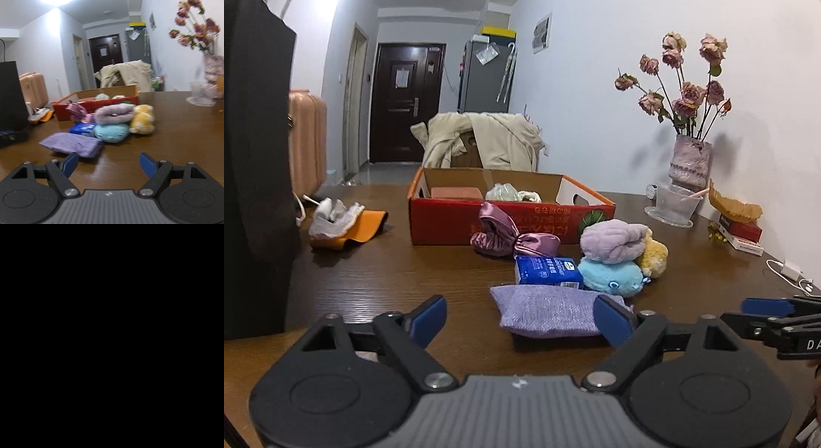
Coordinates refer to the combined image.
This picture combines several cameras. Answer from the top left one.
Question: how wide the light-blue plush seen at (111, 132) is?
1. 2.9 inches 2. 1.0 inches 3. 1.8 inches 4. 5.0 inches
Answer: 3.

Question: Before I do anything, I need to know how wide the yellow plush seen at (142, 119) is.
1. 3.7 inches 2. 1.5 inches 3. 5.8 inches 4. 2.3 inches
Answer: 4.

Question: The light-blue plush seen at (111, 132) — real length?
1. 0.4 inches 2. 3.5 inches 3. 1.8 inches 4. 0.9 inches
Answer: 2.

Question: distance camera the red cardboard box seen at (95, 104)
1. 36.7 inches 2. 79.1 inches 3. 17.1 inches 4. 170.2 inches
Answer: 3.

